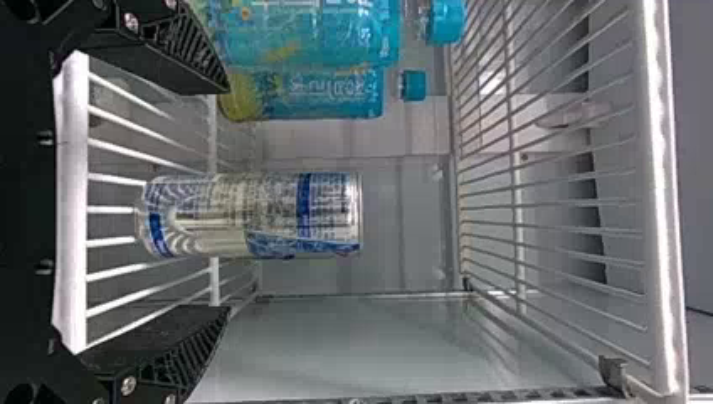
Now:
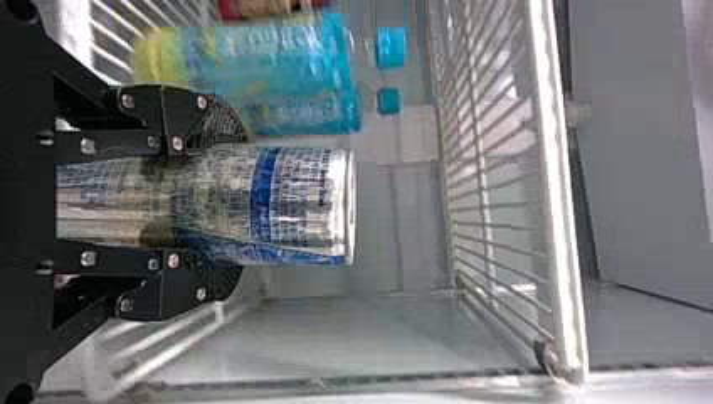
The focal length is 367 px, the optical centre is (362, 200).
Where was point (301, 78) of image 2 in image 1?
[342, 44]
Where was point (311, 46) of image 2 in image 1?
[360, 3]
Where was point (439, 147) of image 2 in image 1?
[451, 141]
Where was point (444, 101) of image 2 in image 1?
[460, 93]
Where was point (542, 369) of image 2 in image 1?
[614, 391]
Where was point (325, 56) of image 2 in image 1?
[375, 17]
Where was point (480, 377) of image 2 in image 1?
[546, 400]
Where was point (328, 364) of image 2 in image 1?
[357, 378]
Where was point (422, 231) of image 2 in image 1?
[428, 228]
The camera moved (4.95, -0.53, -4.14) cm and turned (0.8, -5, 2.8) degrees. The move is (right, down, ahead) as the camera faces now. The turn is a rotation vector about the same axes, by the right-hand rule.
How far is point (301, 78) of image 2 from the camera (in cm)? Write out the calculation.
Match in image 1: (342, 44)
Lens distortion: small
With the camera's turn undone = (342, 44) rotated by (-0.8, 5, -2.8) degrees = (367, 51)
Disparity in x = 367 - 301 = 66 px
Pixels from centre = 367 - 362 = 5 px
Depth = (focal length × move right - pixels from centre × move ahead) / disparity = (367 × 4.95 - 5 × (-4.14)) / 66 = (1816.65 - (-20.7)) / 66 = 1837.35 / 66 = 27.8 cm
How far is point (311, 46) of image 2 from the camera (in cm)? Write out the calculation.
Match in image 1: (360, 3)
Lens distortion: small
With the camera's turn undone = (360, 3) rotated by (-0.8, 5, -2.8) degrees = (383, 9)
Disparity in x = 383 - 311 = 72 px
Pixels from centre = 383 - 362 = 21 px
Depth = (focal length × move right - pixels from centre × move ahead) / disparity = (367 × 4.95 - 21 × (-4.14)) / 72 = (1816.65 - (-86.94)) / 72 = 1903.59 / 72 = 26.4 cm
